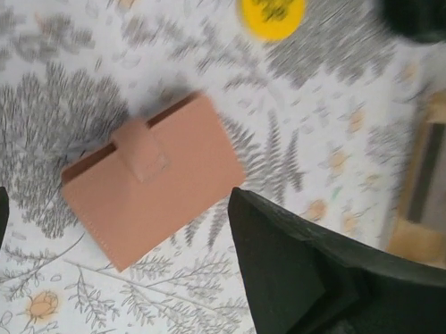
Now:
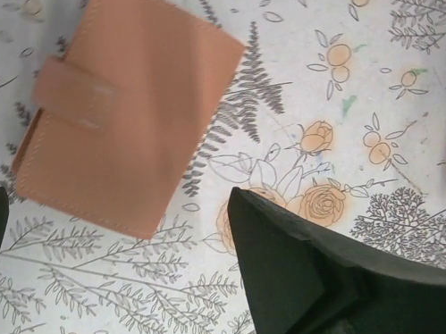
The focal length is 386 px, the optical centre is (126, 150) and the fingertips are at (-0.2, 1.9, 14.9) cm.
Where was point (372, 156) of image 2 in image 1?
[344, 226]
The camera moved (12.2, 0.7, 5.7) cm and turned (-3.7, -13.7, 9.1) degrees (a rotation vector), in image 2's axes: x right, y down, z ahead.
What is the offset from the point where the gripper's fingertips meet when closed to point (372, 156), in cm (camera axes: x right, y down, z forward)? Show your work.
Same point in image 1: (344, 226)
Lens distortion: small
Corrected for the turn = (344, 226) rotated by (3.7, 13.7, -9.1) degrees = (495, 163)
Disparity in x = 495 - 372 = 123 px
Pixels from centre = 495 - 126 = 369 px
Depth = (focal length * move right - pixels from centre * move ahead) / disparity = (386 * 12.2 - 369 * 5.7) / 123 = (4709.2 - 2103.3) / 123 = 2605.9 / 123 = 21.2 cm
Right of the camera ≈ 13.7 cm
Down from the camera ≈ 0.4 cm
Offset = (right, down, depth) - fingertips = (13.7, 0.4, 21.2) - (-0.2, 1.9, 14.9) = (13.9, -1.5, 6.3) cm
Between the fingers? no
